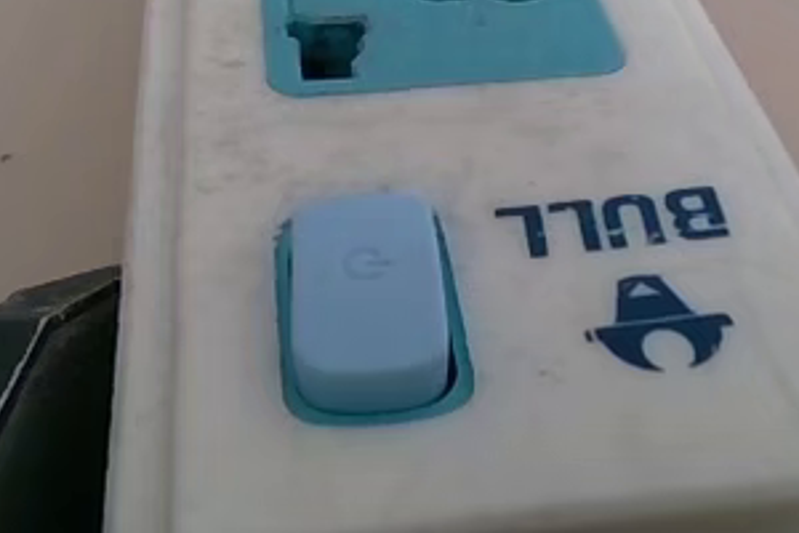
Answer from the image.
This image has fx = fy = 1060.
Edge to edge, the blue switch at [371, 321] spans 1.0 centimeters.
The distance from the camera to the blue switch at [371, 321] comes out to 6.7 centimeters.
